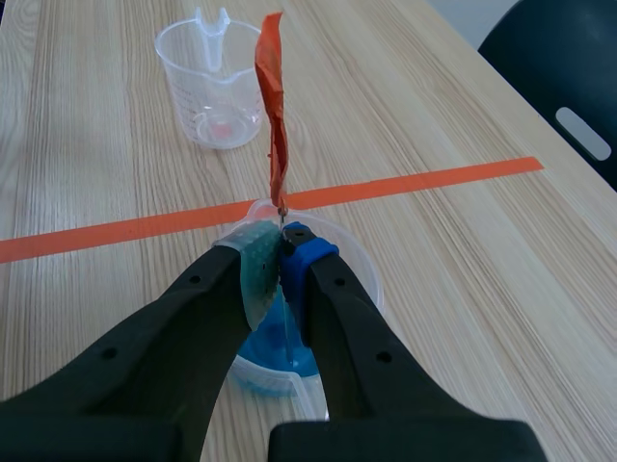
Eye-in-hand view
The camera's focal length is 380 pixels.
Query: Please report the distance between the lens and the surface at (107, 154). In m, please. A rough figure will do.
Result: Somewhere near 0.33 m.
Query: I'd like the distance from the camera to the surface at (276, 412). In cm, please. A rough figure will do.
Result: I'd say 23 cm.
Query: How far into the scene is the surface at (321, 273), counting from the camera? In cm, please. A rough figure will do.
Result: Approximately 9 cm.
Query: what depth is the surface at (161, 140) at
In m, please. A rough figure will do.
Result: The surface at (161, 140) sits about 0.35 m away.
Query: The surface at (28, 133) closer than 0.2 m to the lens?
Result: no
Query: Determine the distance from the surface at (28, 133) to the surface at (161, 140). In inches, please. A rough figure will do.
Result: Approximately 5 in.
